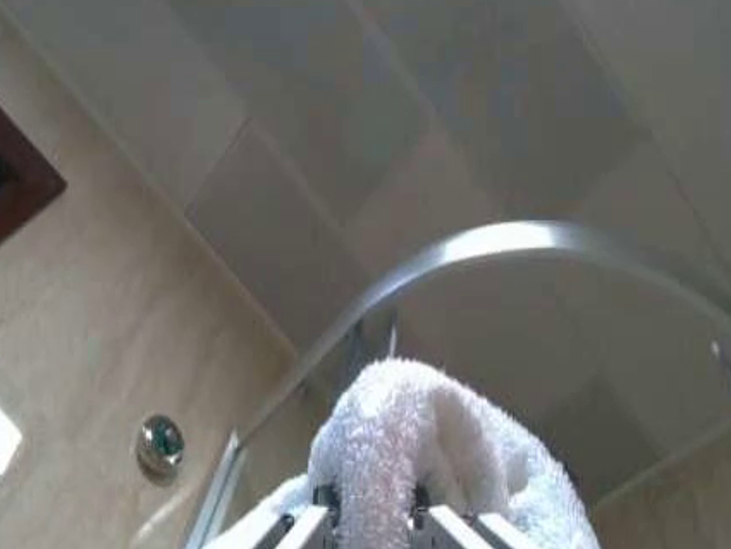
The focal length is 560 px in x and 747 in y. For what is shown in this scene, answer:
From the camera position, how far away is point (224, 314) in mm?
1379

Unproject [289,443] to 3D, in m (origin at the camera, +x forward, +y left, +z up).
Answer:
(1.059, 0.147, -0.242)

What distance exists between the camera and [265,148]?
1.32 meters

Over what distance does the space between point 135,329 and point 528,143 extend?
890 mm

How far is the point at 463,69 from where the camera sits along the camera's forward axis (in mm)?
1205

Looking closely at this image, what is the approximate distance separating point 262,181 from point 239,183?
5.7 cm

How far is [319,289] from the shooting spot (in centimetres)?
142.4

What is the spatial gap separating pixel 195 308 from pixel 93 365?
1.007 feet

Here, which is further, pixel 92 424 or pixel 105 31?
pixel 105 31

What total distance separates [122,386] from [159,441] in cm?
11.4

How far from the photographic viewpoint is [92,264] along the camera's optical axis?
114.9 cm

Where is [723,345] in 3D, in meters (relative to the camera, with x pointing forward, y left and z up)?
(0.860, -0.536, -0.080)

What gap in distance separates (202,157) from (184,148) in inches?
1.73

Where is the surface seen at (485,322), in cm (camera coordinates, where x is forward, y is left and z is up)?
(136.3, -28.6, -8.7)

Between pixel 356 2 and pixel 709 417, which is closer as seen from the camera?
pixel 356 2

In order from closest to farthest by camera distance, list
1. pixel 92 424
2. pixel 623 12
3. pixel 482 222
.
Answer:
pixel 92 424
pixel 623 12
pixel 482 222

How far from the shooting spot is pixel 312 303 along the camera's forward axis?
4.726 ft

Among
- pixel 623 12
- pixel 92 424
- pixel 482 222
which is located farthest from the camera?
pixel 482 222

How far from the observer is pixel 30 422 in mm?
896

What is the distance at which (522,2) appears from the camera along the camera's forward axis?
3.763 feet

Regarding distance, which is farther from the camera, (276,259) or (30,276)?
(276,259)

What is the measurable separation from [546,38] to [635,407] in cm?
69.9

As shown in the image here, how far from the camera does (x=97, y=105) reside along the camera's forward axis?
1.34m
